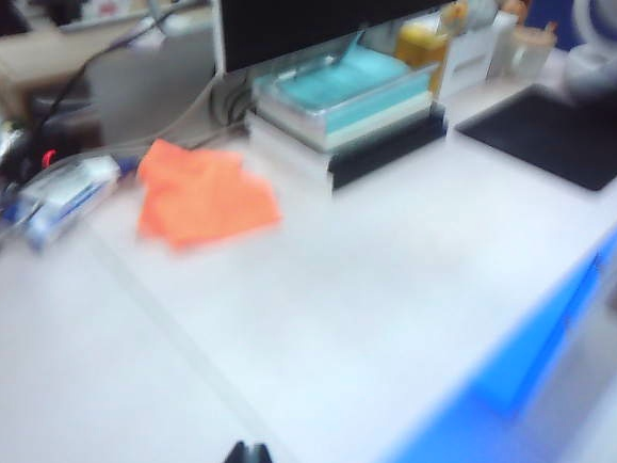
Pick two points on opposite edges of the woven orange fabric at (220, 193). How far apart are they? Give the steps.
Real size ≈ 17.8 cm
Edge pixels: (147, 193), (272, 193)
Apparent size = 272 - 147 = 125 px
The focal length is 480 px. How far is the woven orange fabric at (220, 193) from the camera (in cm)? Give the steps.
Depth = focal length * real size / apparent size = 480 * 17.8 / 125 = 68.4 cm
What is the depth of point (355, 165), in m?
0.757
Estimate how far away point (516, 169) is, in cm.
81.8
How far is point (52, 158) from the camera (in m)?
0.716
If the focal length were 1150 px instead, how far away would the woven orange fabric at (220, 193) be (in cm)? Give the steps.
Depth = focal length * real size / apparent size = 1150 * 17.8 / 125 = 163.8 cm
